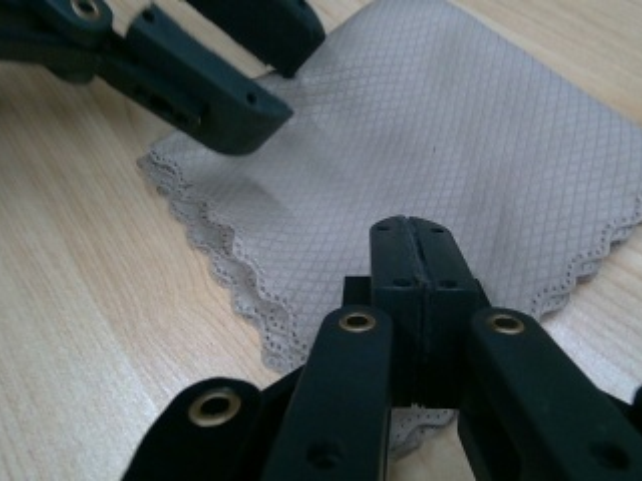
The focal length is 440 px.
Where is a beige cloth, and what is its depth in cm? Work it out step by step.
Pixel: (448, 131)
Edge pixels: (233, 307), (571, 87)
Apparent span = √((571 − 233)² + (307 − 87)²) = 403 px
Physical span ≈ 13.0 cm
Distance = focal length × physical span / apparent span = 440 × 13.0 / 403 = 14.2 cm
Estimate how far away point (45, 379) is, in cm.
11.4
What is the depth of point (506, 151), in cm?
14.0
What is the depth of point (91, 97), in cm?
16.9
